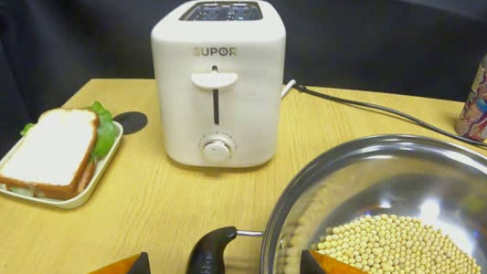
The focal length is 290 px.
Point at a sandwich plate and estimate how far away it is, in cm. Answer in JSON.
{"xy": [56, 156], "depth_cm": 25.9}
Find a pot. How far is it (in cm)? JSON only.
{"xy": [412, 250], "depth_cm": 20.1}
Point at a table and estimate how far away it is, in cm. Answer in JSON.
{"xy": [124, 225], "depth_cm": 23.9}
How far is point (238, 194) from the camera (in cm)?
27.9
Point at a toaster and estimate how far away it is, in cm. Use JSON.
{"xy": [217, 78], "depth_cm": 23.0}
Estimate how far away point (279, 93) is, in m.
0.261
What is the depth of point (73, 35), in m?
0.488
